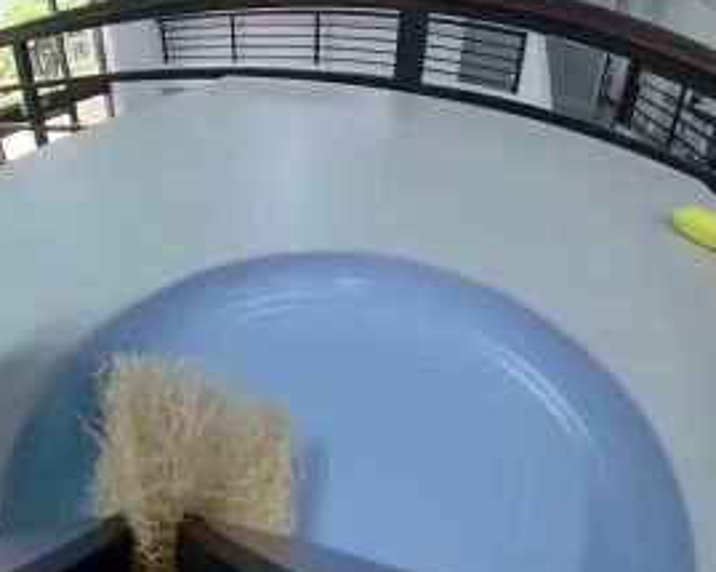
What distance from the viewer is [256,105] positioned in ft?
2.146

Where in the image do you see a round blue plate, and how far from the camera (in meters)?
(483,424), 0.190 meters

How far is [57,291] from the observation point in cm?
20.7

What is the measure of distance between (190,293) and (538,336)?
0.168 metres

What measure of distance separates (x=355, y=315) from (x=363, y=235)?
0.113 m

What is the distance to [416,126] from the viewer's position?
0.630 meters

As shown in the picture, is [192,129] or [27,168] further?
[192,129]

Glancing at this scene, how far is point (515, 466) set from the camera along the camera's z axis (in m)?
0.176

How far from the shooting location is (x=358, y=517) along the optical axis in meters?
0.145

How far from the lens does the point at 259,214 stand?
328mm

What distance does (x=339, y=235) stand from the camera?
317mm

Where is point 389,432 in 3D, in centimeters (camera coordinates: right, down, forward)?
(1.6, 6.2, 17.9)

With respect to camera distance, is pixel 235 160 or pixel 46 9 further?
pixel 46 9

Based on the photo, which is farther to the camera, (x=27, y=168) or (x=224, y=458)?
(x=27, y=168)

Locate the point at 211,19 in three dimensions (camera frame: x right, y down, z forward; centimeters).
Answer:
(-194.9, -437.8, 571.2)

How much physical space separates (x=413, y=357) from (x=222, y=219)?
18.8cm

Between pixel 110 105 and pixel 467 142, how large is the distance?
21.821ft

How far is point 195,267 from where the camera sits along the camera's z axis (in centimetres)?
25.3
